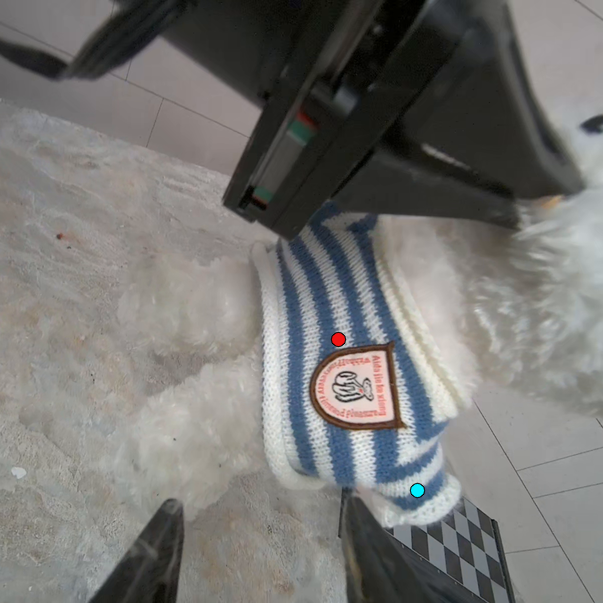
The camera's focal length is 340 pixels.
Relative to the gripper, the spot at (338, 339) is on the right.
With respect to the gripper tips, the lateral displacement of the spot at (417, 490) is 6.5 cm right.
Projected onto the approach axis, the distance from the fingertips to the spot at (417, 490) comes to 3.0 cm.
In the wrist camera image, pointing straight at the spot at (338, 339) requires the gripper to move up.
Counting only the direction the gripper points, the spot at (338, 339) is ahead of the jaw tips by 5.7 cm.
